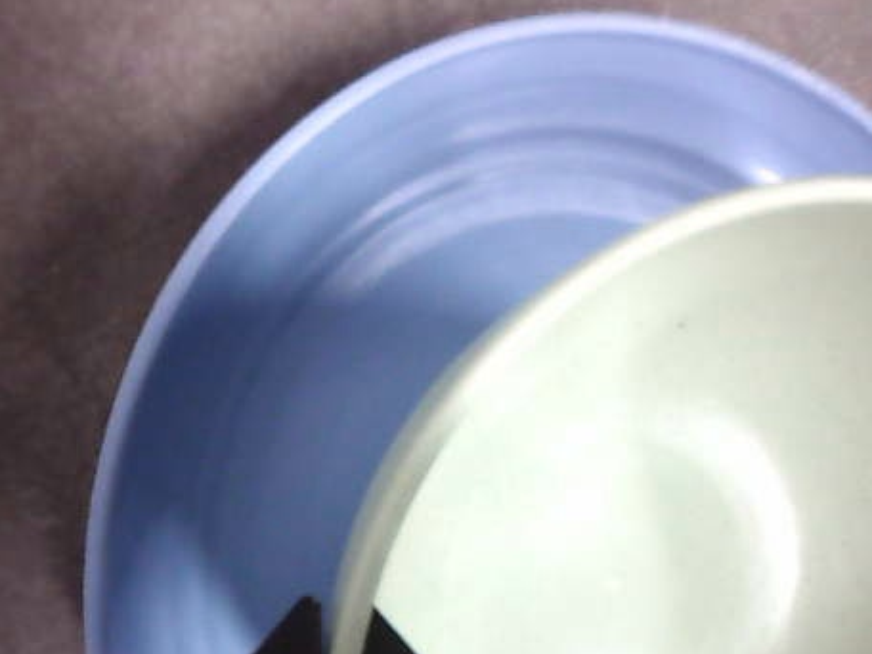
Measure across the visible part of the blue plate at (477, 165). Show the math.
Physical size: about 14.7 cm
Edges: (89, 542), (752, 46)
Apparent size = sqrt((752 - 89)^2 + (542 - 46)^2) = 828 px
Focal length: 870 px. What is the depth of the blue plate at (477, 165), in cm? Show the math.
Distance from the camera = focal length * physical size / apparent size = 870 * 14.7 / 828 = 15.4 cm
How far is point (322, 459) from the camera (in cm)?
16.1
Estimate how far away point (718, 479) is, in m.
0.16
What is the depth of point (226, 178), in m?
0.16
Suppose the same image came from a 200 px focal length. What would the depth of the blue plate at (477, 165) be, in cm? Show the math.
Distance from the camera = focal length * physical size / apparent size = 200 * 14.7 / 828 = 3.6 cm
